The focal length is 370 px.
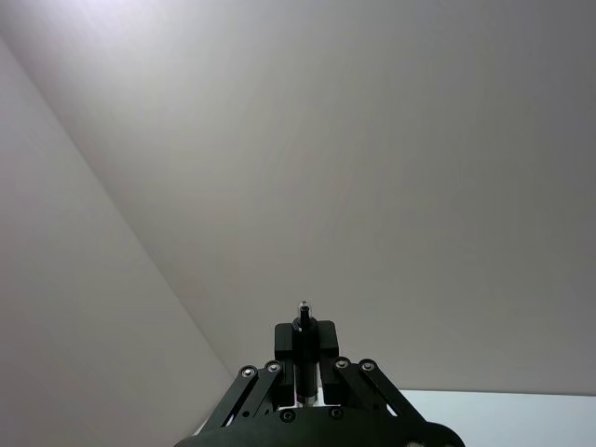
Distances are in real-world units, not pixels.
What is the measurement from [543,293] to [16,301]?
0.833 metres

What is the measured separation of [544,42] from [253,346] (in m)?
0.772

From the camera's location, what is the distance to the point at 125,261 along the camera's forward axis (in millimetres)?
822

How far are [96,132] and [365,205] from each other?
0.604 metres

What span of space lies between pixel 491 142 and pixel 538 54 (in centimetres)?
8.7

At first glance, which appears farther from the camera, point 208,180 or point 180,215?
point 180,215

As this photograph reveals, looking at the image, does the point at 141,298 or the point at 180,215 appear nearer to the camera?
the point at 180,215

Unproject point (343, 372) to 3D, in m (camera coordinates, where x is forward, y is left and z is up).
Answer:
(0.149, -0.019, -0.060)

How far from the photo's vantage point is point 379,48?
38.6 centimetres

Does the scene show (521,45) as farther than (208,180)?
No

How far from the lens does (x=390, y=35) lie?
0.373 metres

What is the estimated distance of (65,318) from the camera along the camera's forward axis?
0.710m

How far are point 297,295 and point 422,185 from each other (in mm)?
327

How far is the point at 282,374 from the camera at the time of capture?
155mm

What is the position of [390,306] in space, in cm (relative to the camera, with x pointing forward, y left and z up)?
(56.2, -14.5, -12.7)

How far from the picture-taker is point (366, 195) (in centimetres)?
48.6

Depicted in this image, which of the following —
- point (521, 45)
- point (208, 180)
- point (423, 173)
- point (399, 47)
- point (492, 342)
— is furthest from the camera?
point (208, 180)

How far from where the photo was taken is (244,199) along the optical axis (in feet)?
2.028

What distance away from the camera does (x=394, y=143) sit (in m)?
0.430

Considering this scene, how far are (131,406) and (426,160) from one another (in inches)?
29.57

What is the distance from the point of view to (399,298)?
0.544 metres

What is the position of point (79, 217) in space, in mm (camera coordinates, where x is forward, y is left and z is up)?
(774, 460, 14)

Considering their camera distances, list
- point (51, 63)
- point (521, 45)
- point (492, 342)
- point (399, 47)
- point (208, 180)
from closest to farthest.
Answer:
point (521, 45) < point (399, 47) < point (492, 342) < point (208, 180) < point (51, 63)
